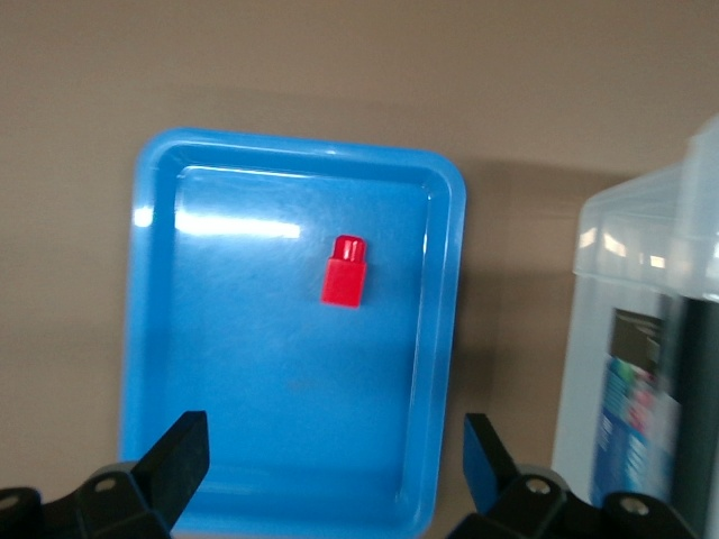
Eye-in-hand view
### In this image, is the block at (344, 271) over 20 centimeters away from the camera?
Yes.

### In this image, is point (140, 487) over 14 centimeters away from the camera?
No.

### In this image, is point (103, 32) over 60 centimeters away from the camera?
No.

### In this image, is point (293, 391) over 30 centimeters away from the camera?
Yes.

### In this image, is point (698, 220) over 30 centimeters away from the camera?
No.

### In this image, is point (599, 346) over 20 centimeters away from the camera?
Yes.

